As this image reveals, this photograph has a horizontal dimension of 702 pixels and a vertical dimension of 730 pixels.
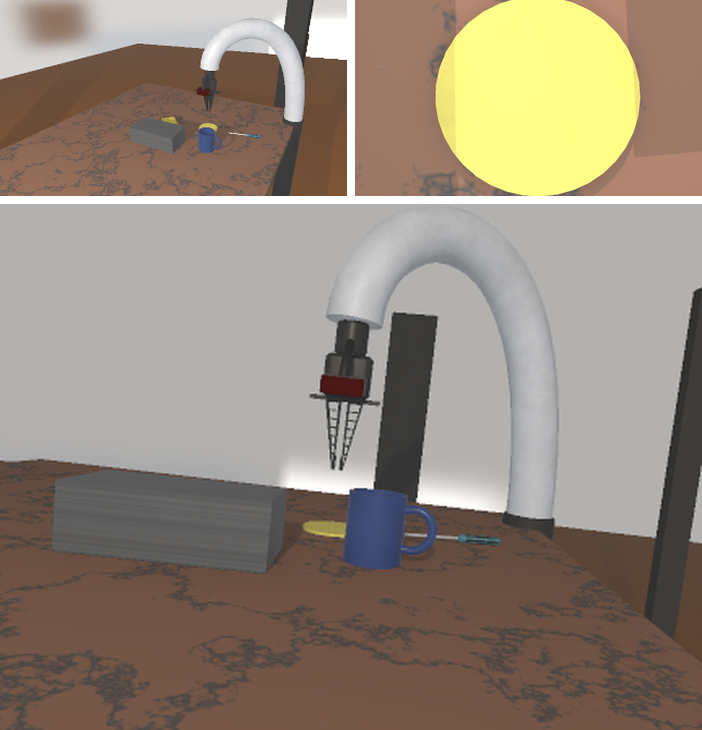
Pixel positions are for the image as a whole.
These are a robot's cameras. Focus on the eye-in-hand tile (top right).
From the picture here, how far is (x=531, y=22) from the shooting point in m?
0.18

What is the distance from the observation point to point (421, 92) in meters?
0.19

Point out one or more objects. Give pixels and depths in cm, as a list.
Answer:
- coaster [537,96]: 18.7 cm

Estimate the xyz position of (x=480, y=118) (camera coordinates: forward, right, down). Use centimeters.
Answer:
(19.0, -2.0, 0.9)

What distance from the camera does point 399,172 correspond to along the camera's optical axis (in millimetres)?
201

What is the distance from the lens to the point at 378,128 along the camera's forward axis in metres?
0.20

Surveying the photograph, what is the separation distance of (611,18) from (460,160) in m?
0.09

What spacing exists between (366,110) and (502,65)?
6.3cm

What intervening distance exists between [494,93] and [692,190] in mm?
100

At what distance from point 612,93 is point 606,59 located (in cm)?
1.5

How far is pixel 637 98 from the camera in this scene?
0.19m

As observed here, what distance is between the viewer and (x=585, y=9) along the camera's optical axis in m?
0.18

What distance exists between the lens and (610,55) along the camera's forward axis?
0.18 metres

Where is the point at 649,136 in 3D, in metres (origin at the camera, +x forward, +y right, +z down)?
(0.194, 0.054, 0.017)

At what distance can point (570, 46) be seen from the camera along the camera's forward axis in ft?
0.60
